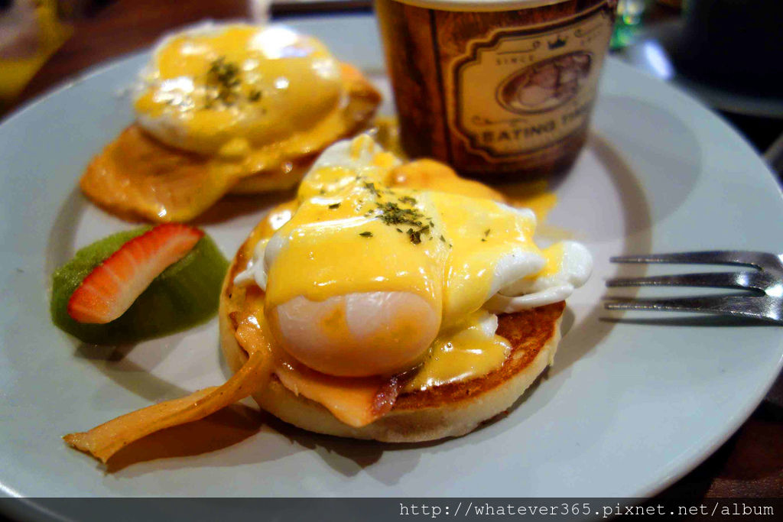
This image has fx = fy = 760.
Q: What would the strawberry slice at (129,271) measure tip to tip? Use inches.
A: ~1.6 inches
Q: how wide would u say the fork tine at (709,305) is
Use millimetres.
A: ~5 millimetres
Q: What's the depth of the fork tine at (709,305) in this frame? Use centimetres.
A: ~20.2 centimetres
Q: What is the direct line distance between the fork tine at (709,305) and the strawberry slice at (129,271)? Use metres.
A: ~0.155 metres
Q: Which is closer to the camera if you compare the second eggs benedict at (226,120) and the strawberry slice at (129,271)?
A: The strawberry slice
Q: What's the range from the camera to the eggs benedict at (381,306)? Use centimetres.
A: ~17.4 centimetres
